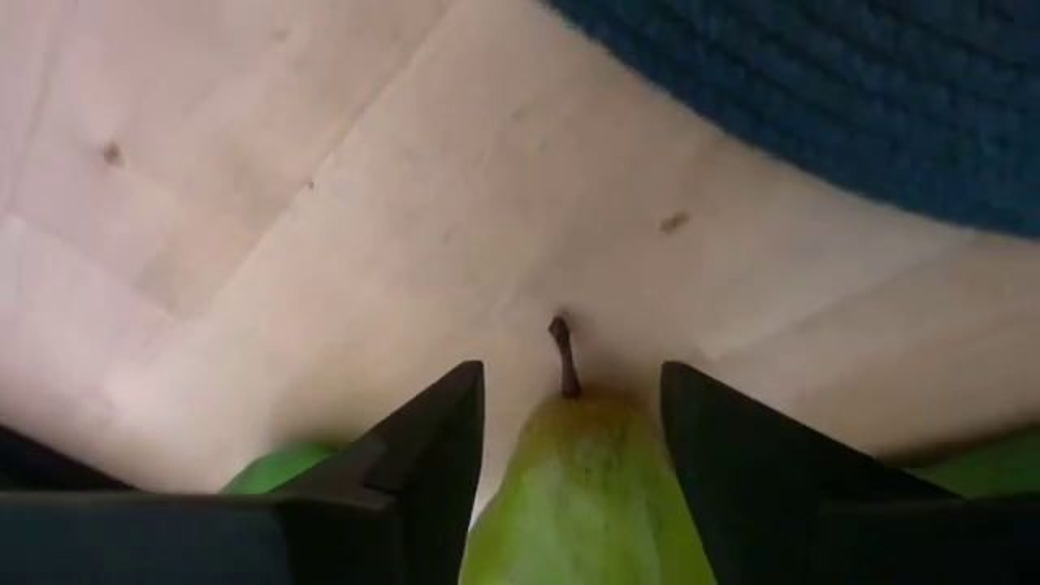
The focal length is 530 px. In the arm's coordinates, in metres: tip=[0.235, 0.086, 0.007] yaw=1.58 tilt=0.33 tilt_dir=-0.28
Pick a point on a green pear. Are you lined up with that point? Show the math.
Green pear: pixel (579, 486)
Where the gripper would land: (574, 341)
Offset right in the image: about 0.003 m
Offset up in the image: about -0.018 m
Image right, in the arm's axes = (cos(yaw), sin(yaw)) = (cos(1.58), sin(1.58)) = (-0.009, 1.000)
Image up, in the arm's axes = (-sin(yaw), cos(yaw)) = (-1.000, -0.009)
Move = offset right * image right + offset up * image up = 0.003 * (-0.009, 1.000) + (-0.018) * (-1.000, -0.009) = (0.018, 0.003) m
Target = tip + move = (0.235, 0.086) + (0.018, 0.003) = (0.253, 0.089) m
Length of the move = sqrt(0.018^2 + 0.003^2) = 0.018 m
Lined up (within 0.02 m)? 0.018 < 0.02, so yes
